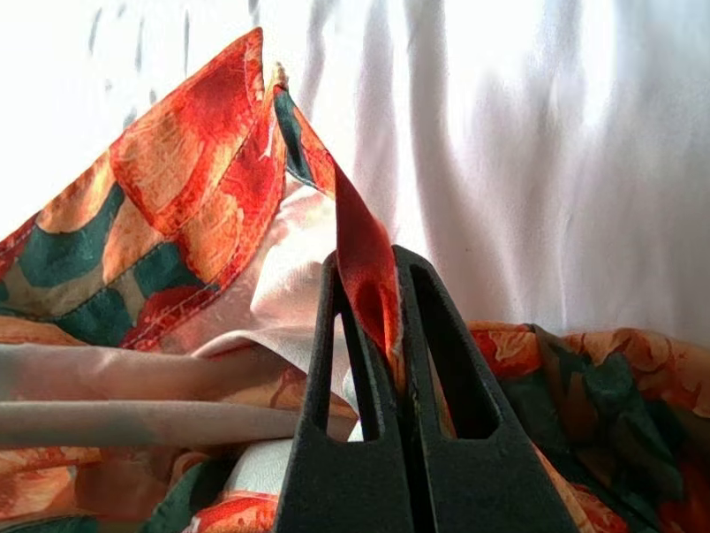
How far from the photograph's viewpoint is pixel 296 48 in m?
0.28

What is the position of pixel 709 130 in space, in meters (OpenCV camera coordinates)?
(0.102, -0.039, 0.167)

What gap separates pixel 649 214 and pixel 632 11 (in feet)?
0.21

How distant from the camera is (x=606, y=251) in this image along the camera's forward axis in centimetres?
18.8

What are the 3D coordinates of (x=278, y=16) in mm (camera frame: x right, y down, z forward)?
(-40, -127, 291)

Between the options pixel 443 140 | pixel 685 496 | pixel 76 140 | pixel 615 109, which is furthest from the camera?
pixel 76 140

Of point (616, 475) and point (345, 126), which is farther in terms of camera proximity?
point (345, 126)

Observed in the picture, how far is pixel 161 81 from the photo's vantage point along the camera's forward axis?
373 mm

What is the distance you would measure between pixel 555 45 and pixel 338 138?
10.5 cm

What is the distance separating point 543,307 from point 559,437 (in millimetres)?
51

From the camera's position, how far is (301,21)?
280mm

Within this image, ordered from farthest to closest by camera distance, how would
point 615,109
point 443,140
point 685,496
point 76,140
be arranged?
point 76,140 > point 443,140 > point 615,109 > point 685,496

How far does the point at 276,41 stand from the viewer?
0.959 ft

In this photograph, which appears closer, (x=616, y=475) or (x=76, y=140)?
(x=616, y=475)

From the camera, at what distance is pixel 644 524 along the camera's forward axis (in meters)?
0.15

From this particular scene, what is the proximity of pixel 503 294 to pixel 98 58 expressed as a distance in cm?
37.2

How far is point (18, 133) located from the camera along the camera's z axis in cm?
54.5

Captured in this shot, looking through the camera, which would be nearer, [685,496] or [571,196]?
[685,496]

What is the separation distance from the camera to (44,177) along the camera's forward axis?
50.7 cm

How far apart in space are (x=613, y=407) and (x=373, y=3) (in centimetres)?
19.0

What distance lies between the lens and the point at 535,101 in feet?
0.66

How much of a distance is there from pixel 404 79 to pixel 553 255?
0.320ft

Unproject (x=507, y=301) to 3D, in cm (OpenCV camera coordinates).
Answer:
(5.6, 1.3, 21.3)
